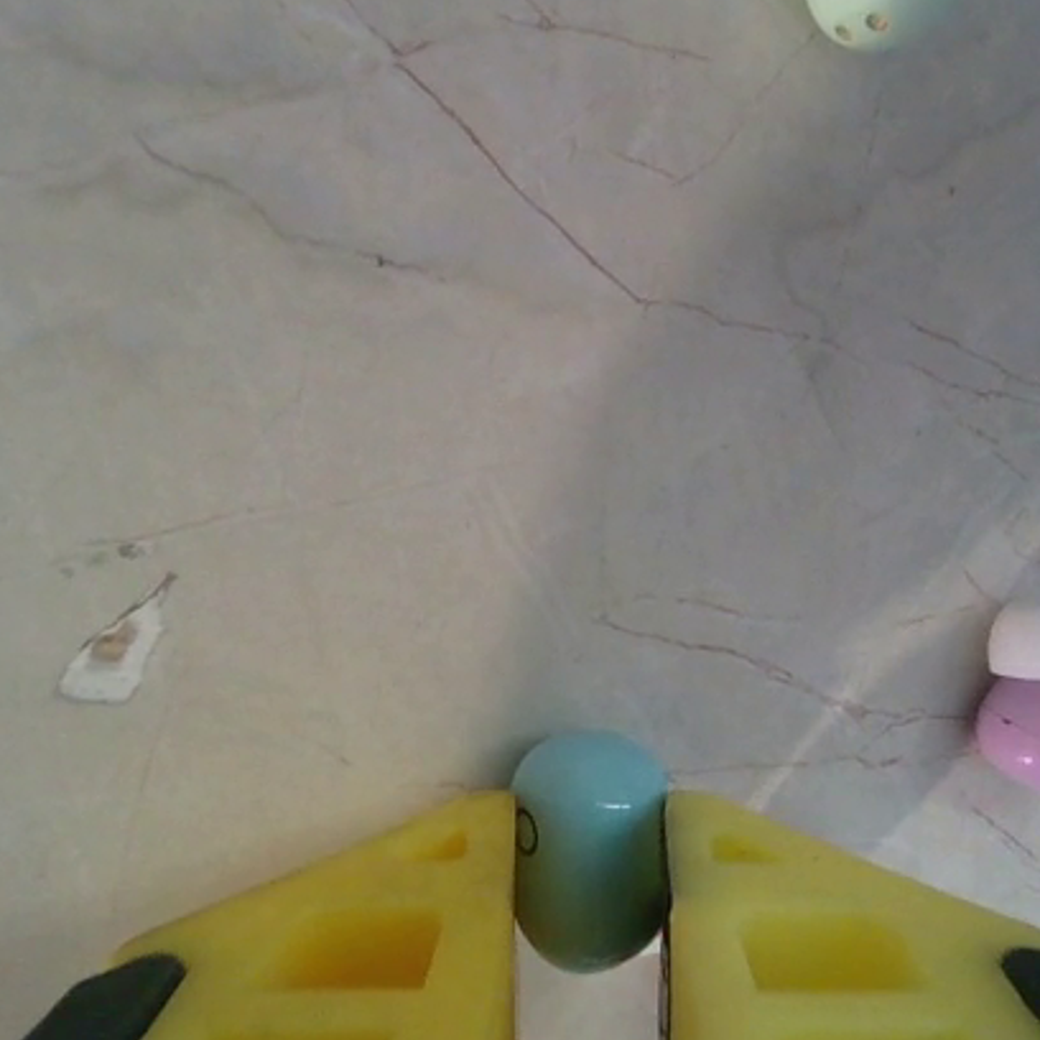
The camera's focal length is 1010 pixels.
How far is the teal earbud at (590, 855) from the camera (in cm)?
8.8
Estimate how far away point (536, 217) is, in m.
0.089
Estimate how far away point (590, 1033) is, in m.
0.106
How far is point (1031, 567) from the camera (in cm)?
12.8
